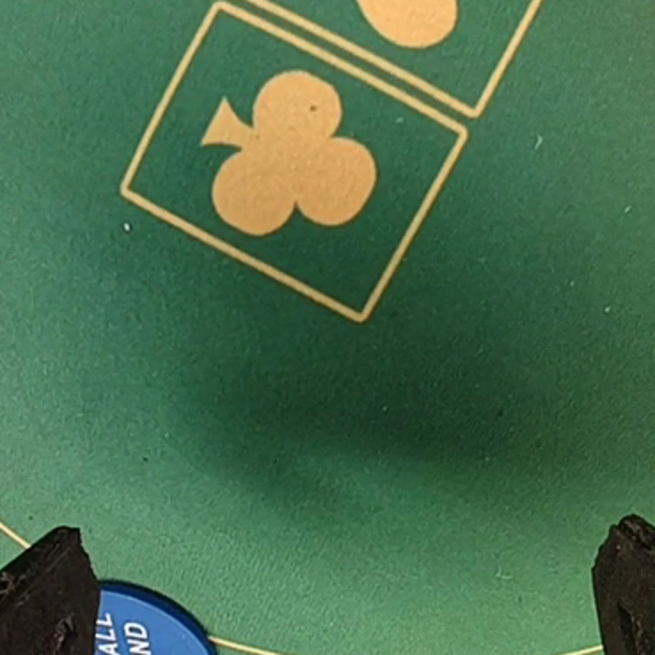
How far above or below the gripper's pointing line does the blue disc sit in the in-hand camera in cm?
Down 6.0 cm
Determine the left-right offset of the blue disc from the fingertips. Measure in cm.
Left 5.0 cm
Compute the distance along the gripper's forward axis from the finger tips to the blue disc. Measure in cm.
1.3 cm
